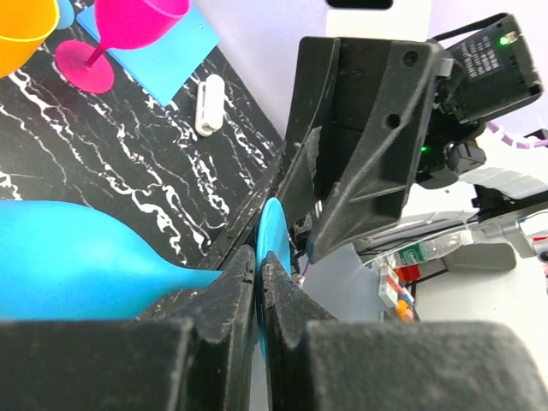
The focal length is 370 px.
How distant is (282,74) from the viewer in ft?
2.484

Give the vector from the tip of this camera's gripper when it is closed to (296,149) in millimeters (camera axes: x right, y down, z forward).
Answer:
(19, -49, 47)

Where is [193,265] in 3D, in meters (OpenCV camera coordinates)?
(-0.111, 0.083, 0.507)

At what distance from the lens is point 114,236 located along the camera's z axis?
167 mm

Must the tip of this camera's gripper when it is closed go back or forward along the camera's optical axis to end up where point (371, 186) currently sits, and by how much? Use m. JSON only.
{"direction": "forward", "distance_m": 0.054}

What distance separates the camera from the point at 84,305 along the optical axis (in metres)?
0.150

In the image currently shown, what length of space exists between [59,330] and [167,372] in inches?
0.42

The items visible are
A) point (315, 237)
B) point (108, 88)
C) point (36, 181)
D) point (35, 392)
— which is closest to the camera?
point (35, 392)

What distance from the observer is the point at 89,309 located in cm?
15.1

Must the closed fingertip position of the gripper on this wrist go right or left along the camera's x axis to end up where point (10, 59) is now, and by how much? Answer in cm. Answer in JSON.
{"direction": "left", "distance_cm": 18.4}

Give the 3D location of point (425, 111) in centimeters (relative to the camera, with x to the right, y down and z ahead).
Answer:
(8.2, -5.1, 20.2)

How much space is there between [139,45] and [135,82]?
4.76 inches

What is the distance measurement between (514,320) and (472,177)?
265.0cm

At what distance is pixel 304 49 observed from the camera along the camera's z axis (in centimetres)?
21.2

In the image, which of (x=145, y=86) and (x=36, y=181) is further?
(x=145, y=86)

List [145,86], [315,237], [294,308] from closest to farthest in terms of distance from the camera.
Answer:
[294,308] < [315,237] < [145,86]

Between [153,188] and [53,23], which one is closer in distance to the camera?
[53,23]

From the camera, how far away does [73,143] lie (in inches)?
16.64

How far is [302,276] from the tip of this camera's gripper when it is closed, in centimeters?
55.5

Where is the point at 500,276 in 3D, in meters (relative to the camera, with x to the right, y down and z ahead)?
(1.724, 0.545, 2.840)

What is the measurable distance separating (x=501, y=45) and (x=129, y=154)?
0.413 m

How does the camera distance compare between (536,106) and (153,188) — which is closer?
(153,188)

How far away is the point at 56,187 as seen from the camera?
15.40 inches

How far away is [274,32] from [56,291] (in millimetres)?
685

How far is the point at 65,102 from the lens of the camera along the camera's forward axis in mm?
431

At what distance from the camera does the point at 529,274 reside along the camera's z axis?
2.739m

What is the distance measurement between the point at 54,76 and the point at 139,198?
0.174 metres
